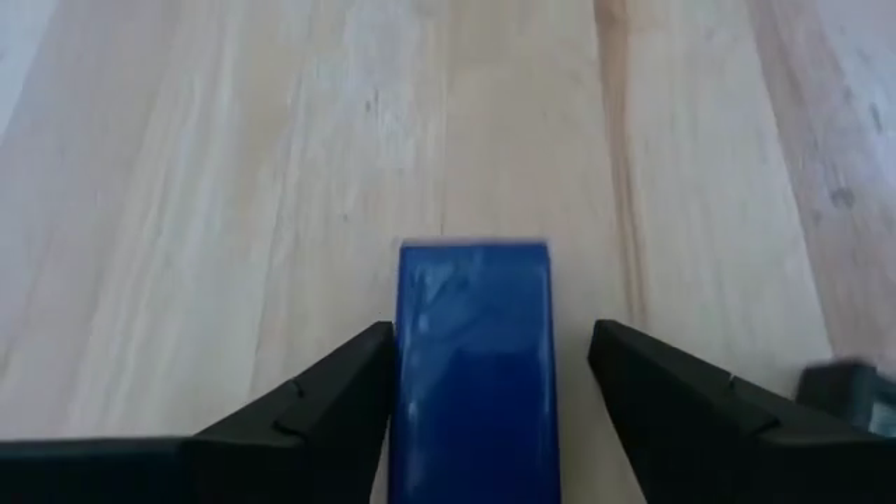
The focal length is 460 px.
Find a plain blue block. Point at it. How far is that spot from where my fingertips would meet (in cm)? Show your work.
Where the fingertips would meet: pixel (493, 335), depth ≈ 11.0 cm
Plain blue block: pixel (473, 419), depth ≈ 9.1 cm
Forward = object depth - fingertip depth = 9.1 - 11.0 = -1.9 cm
Right of the fingertips ≈ -0.6 cm
Down from the fingertips ≈ 1.4 cm
Distance = √(forward² + right² + down²) = √((-1.9)² + (-0.6)² + 1.4²) = 2.4 cm
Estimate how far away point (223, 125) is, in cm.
13.1
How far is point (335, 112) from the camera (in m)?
0.130
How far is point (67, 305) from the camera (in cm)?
11.7
